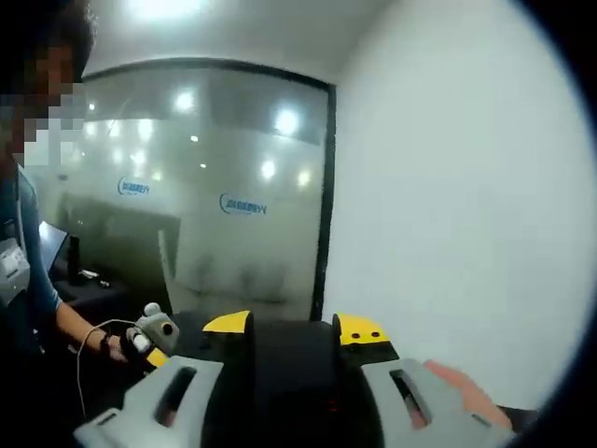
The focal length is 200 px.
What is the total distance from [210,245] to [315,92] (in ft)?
4.106

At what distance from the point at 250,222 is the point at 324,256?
1.370 feet

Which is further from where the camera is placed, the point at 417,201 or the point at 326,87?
the point at 326,87

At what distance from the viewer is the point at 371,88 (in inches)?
30.11

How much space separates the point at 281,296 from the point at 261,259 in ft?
0.720

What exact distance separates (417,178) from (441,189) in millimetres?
104

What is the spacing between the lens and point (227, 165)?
0.974 m

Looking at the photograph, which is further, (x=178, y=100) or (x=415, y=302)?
(x=178, y=100)

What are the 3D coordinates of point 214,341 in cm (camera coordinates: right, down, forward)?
(-3.6, 5.2, 7.0)

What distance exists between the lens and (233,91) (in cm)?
104.4

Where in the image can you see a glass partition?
[187,215]

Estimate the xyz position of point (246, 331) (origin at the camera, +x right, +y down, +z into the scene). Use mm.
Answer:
(-24, 53, 84)

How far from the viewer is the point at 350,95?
992 mm

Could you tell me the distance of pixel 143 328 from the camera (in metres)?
0.228

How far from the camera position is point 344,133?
1023 mm

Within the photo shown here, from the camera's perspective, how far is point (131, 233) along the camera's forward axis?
77.4cm

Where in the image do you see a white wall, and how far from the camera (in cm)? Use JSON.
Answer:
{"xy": [448, 187], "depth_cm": 38.7}

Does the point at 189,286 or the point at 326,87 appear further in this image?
the point at 326,87

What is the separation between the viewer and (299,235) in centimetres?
103.7
